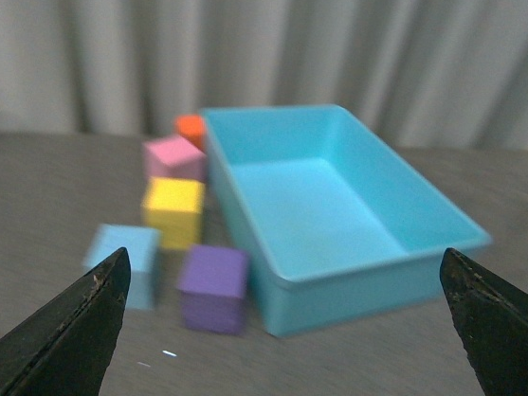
gripper aperture needed for the purple cube at (211, 286)?
1) 0.121 m
2) 0.086 m
3) 0.061 m
4) 0.171 m
3)

I'd like to know which is nearer the camera: the pink cube at (169, 156) or the purple cube at (211, 286).
1) the pink cube
2) the purple cube
2)

